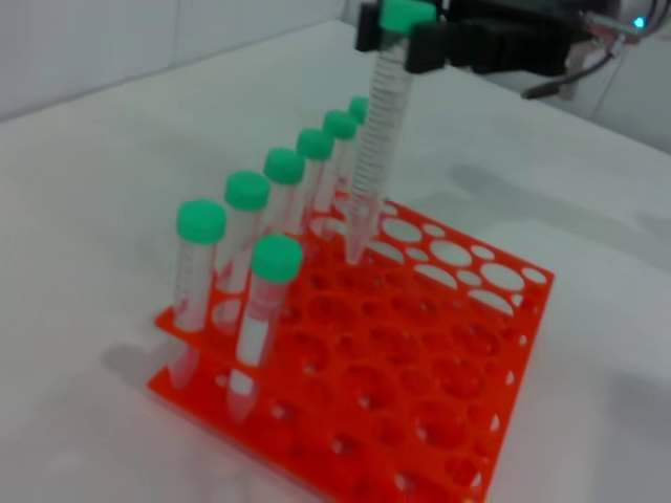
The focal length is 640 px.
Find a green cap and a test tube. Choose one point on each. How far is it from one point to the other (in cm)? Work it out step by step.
Green cap: pixel (201, 219), depth ≈ 26.5 cm
Test tube: pixel (278, 256), depth ≈ 25.9 cm
Difference across the image ≈ 3.6 cm
Depth difference = 26.5 − 25.9 = 0.6 cm
Straight-line distance = √(difference across the image² + depth difference²) = √(3.6² + 0.6²) = 3.6 cm
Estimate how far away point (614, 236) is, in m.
0.608
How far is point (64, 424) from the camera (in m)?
0.305
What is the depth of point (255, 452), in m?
0.319
